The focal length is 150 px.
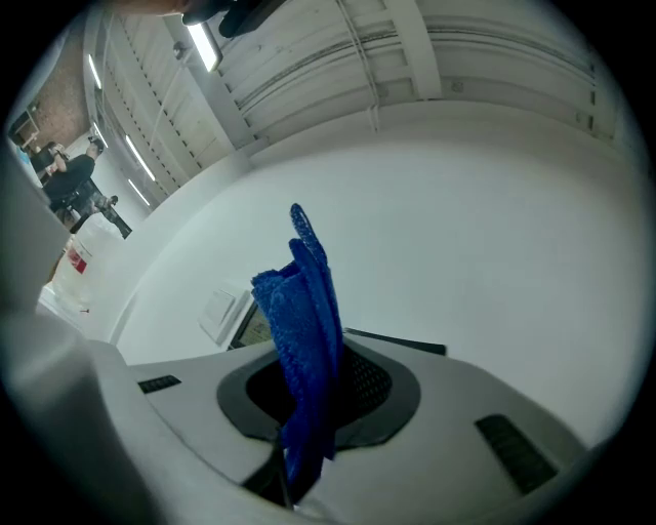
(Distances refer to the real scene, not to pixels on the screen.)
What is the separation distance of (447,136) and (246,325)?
0.807 meters

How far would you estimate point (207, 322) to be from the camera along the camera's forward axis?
19.6cm

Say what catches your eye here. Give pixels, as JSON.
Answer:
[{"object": "cloth", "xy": [305, 329]}]

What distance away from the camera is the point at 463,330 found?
3.64 inches

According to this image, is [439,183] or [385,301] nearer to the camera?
[385,301]

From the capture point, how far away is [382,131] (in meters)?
0.653

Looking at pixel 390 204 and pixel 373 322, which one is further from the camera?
pixel 390 204

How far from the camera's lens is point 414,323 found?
113 millimetres

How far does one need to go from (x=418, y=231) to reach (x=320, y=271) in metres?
0.160

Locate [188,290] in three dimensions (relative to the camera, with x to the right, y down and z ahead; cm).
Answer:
(-34.3, 7.7, 30.0)

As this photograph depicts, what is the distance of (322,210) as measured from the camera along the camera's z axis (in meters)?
0.302

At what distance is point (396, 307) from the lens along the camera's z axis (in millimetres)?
129

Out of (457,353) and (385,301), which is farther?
(385,301)

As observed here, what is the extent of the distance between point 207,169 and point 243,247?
1414mm

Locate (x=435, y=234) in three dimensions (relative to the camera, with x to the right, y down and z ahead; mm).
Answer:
(130, -31, 166)

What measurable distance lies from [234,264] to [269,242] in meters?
0.089

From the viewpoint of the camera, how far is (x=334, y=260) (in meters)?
0.197

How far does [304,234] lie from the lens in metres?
0.093
